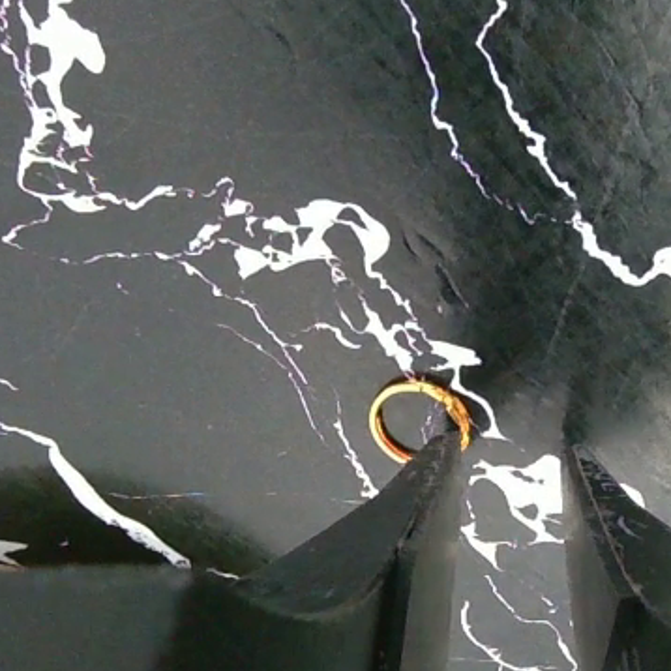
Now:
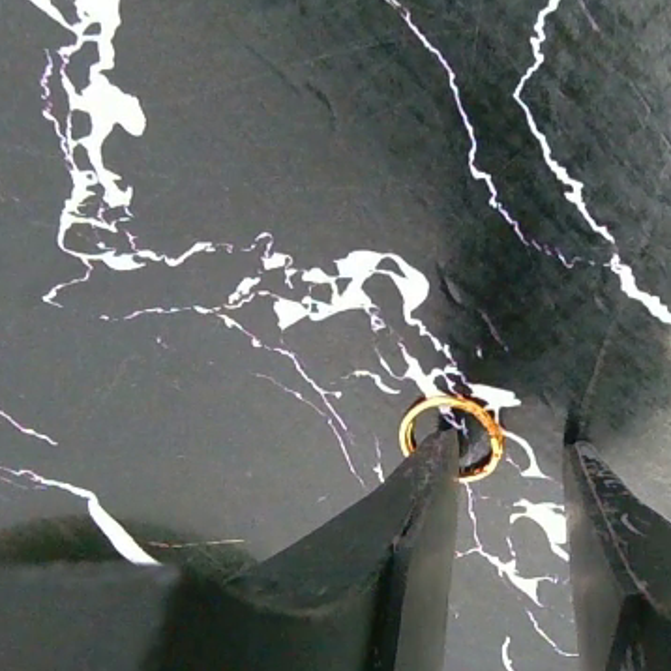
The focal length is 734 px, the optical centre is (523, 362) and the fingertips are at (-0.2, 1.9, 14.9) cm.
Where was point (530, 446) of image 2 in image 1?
[491, 406]
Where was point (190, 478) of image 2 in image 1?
[151, 429]
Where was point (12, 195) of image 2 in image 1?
out of view
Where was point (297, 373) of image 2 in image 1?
[257, 324]
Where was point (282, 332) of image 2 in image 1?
[242, 282]
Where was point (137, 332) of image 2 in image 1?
[97, 277]
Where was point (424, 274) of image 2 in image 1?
[385, 226]
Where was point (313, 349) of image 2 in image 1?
[274, 300]
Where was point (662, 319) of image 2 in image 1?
[624, 280]
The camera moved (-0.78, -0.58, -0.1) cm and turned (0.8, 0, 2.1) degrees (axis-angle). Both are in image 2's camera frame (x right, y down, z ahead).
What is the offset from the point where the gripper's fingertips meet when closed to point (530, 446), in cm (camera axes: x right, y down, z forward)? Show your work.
In image 1: (491, 406)
Lens distortion: small
With the camera's turn undone = (491, 406) rotated by (-0.8, 0, -2.1) degrees = (493, 417)
Disparity in x = 493 - 530 = -37 px
Pixels from centre = 493 - 523 = -30 px
Depth = (focal length × move right - pixels from centre × move ahead) / disparity = (734 × (-0.78) - (-30) × (-0.1)) / (-37) = (-572.52 - 3) / (-37) = -575.52 / (-37) = 15.6 cm
Right of the camera = (x - centre x) × depth / focal length = (530 - 523) × 15.6 / 734 = 0.1 cm
Down from the camera = (y - centre y) × depth / focal length = (446 - 362) × 15.6 / 734 = 1.8 cm
From the fingertips = (right, down, depth) - fingertips = (0.1, 1.8, 15.6) - (-0.2, 1.9, 14.9) = (0.3, -0.1, 0.7) cm
If I closed now, would that point be between the fingertips? maybe
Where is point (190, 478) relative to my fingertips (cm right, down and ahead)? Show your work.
In image 1: (151, 429)
Lens distortion: small
With the camera's turn undone = (151, 429) rotated by (-0.8, 0, -2.1) degrees = (153, 453)
Disparity in x = 153 - 190 = -37 px
Pixels from centre = 153 - 523 = -370 px
Depth = (focal length × move right - pixels from centre × move ahead) / disparity = (734 × (-0.78) - (-370) × (-0.1)) / (-37) = (-572.52 - 37) / (-37) = -609.52 / (-37) = 16.5 cm
Right of the camera = (x - centre x) × depth / focal length = (190 - 523) × 16.5 / 734 = -7.5 cm
Down from the camera = (y - centre y) × depth / focal length = (478 - 362) × 16.5 / 734 = 2.6 cm
From the fingertips = (right, down, depth) - fingertips = (-7.5, 2.6, 16.5) - (-0.2, 1.9, 14.9) = (-7.3, 0.7, 1.6) cm
If I closed now, would that point be between the fingertips? no
